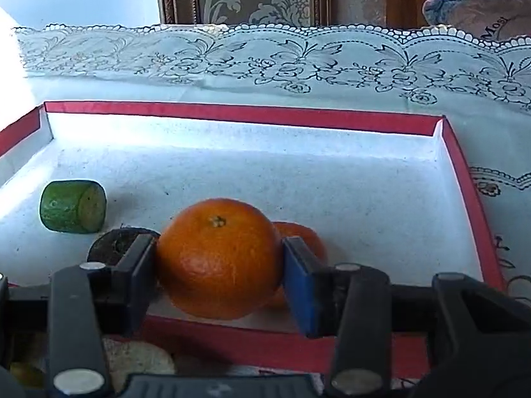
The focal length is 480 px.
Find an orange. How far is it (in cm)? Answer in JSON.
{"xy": [219, 250], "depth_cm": 12.7}
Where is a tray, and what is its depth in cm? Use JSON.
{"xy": [383, 187], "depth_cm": 28.9}
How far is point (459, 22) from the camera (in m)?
0.980
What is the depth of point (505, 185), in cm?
27.7
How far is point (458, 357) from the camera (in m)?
0.057
